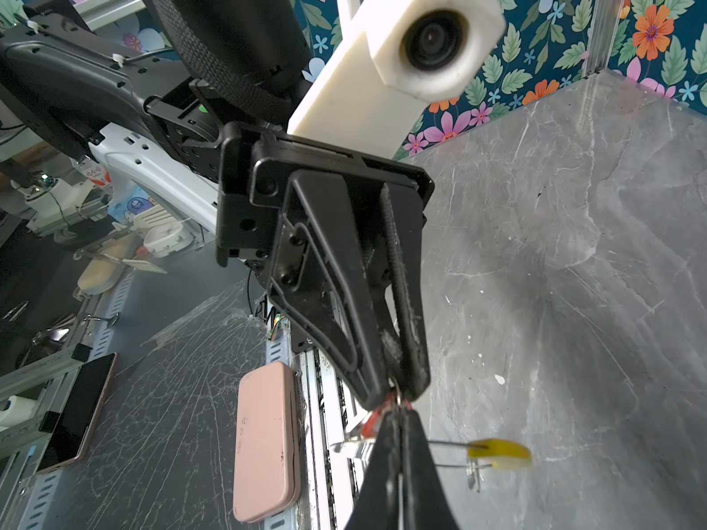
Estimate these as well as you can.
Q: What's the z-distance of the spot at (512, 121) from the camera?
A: That's 600 mm.
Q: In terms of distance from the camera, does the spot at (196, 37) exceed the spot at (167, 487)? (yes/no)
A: No.
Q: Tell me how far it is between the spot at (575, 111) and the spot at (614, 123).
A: Close to 81 mm.
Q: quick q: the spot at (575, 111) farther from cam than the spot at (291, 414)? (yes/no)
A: Yes.
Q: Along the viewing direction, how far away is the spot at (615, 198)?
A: It's 412 mm away.
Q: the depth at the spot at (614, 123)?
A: 493 mm or so.
